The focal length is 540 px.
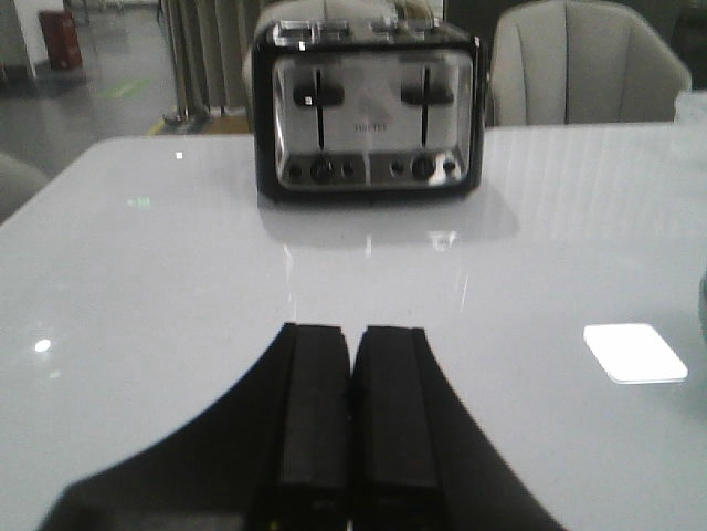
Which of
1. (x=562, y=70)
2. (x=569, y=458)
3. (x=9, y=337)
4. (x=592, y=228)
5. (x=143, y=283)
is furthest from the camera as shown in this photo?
(x=562, y=70)

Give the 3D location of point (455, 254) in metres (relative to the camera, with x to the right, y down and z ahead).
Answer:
(0.099, 0.014, 0.532)

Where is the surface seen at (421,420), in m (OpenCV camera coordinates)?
(0.010, 0.028, 0.083)

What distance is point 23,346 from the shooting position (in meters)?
0.41

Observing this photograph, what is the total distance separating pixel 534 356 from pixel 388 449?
1.132 ft

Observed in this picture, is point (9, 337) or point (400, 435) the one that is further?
point (9, 337)

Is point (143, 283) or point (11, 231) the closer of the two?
point (143, 283)

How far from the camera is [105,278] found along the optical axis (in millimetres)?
497

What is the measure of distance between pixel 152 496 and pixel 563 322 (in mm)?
417

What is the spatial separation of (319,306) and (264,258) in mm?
104

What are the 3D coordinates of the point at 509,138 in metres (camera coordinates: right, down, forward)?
(0.251, -0.165, 0.878)

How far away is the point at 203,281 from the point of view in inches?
19.29

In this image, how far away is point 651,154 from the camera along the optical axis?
2.643ft

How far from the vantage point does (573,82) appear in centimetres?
137.3

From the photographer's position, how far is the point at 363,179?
0.61 metres

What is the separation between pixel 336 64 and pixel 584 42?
3.358ft

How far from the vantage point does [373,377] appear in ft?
0.31

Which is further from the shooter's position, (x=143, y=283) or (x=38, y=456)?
(x=143, y=283)

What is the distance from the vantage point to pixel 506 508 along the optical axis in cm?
6.7

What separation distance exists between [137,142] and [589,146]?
0.71m

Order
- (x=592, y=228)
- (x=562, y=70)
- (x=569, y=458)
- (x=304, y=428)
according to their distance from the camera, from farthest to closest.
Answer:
(x=562, y=70) > (x=592, y=228) > (x=569, y=458) > (x=304, y=428)

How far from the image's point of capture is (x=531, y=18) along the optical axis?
1315 millimetres

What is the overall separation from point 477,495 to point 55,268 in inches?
21.06
